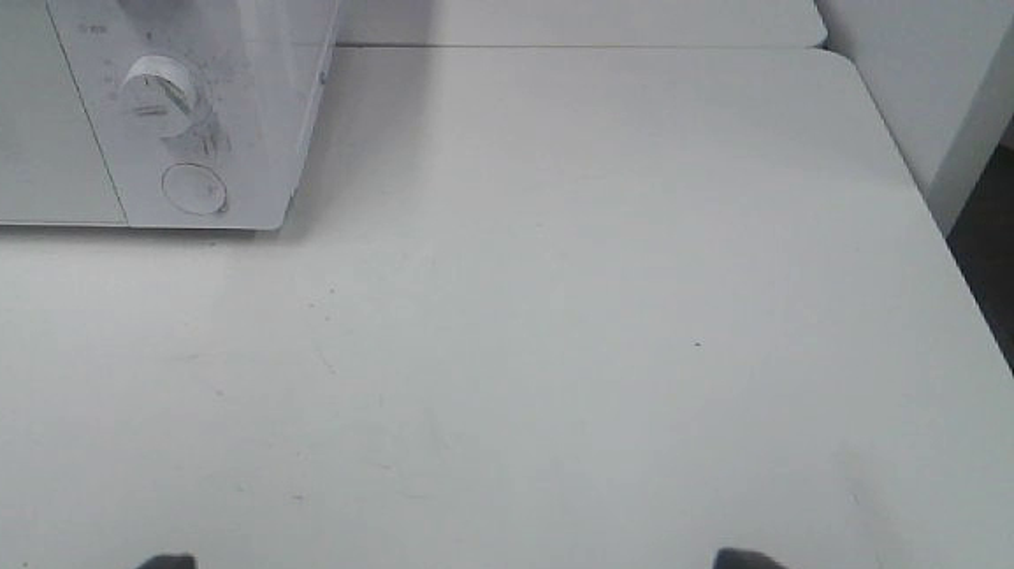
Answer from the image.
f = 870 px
| the round button near <192, 185> width estimate | 3.5cm |
| measured depth of the round button near <192, 185> | 50.0cm |
